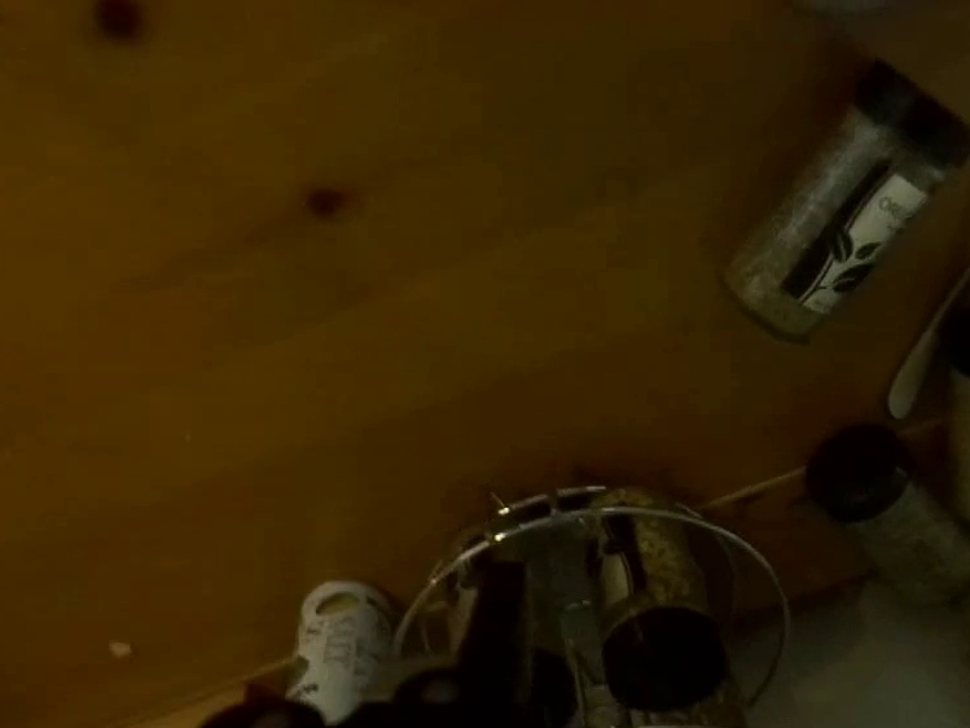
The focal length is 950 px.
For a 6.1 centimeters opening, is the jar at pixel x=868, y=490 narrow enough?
yes
